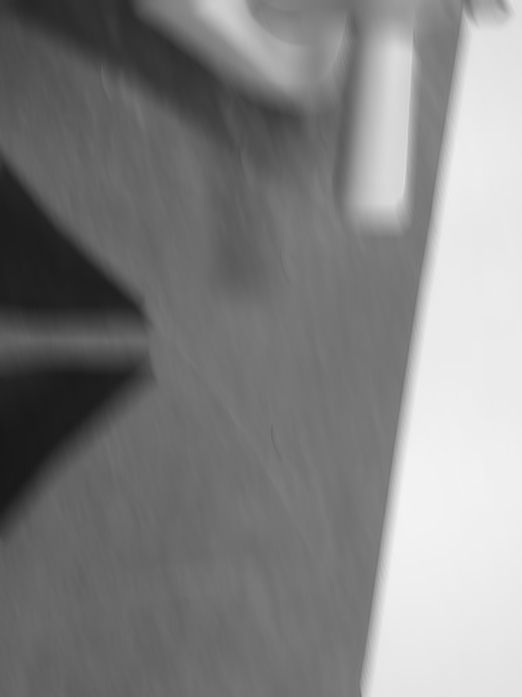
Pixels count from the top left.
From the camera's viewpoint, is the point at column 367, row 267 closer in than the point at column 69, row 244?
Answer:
No.
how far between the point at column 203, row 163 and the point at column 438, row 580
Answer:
Approximately 54.3cm.
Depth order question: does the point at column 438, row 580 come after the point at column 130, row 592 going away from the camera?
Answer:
Yes.
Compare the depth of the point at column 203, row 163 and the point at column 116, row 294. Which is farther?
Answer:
The point at column 203, row 163.
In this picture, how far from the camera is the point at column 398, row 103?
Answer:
Approximately 26.7cm.
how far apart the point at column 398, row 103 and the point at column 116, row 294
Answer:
Approximately 20.2cm.
